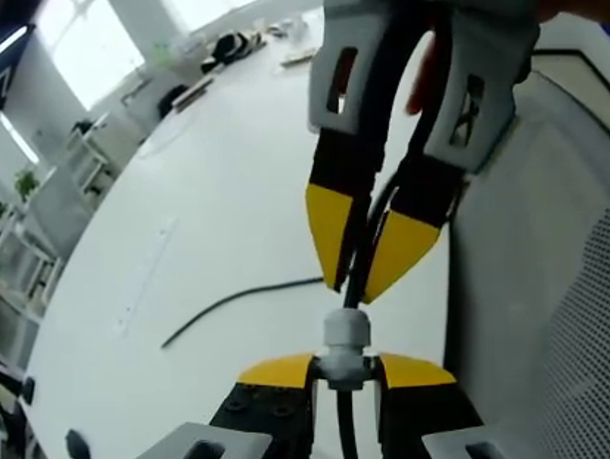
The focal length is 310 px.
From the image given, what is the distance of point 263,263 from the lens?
0.49 meters

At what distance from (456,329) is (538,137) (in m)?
0.23

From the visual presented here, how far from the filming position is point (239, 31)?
127.0cm

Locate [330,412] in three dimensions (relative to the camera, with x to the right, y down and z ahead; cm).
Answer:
(2.3, 20.7, 31.0)

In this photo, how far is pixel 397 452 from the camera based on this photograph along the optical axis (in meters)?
0.06

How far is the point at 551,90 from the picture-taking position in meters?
0.17

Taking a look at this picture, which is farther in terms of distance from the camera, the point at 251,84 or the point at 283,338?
the point at 251,84

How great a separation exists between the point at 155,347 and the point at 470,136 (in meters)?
0.56

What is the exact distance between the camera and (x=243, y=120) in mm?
850

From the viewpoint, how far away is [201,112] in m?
1.07

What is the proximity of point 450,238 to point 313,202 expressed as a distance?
1.027ft

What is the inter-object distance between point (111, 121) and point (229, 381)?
3241mm

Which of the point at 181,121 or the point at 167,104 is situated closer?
the point at 181,121

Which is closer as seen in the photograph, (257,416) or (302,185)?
(257,416)

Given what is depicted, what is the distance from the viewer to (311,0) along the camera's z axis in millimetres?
1785

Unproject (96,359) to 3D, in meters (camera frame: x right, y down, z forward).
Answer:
(-0.465, 0.284, 0.530)

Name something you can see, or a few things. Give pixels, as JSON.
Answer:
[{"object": "cable gland", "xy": [342, 337]}]

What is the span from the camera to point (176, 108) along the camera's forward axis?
4.124 ft
